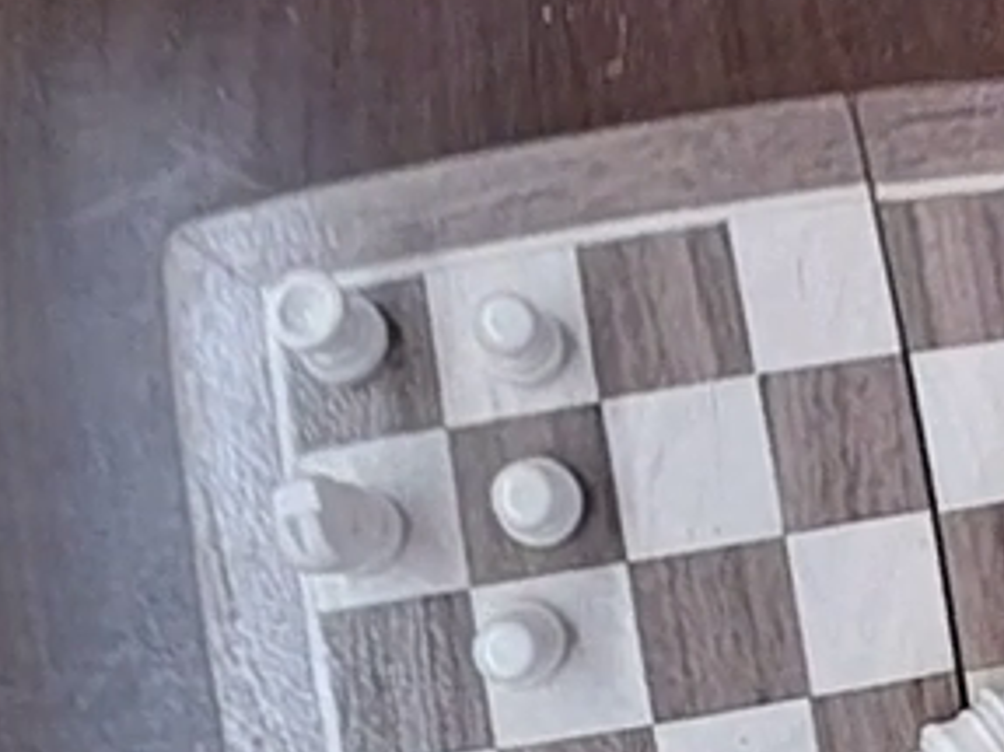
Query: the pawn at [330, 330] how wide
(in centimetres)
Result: Looks like 1.6 cm.
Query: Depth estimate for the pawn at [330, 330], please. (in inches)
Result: I'd estimate 7.9 in.
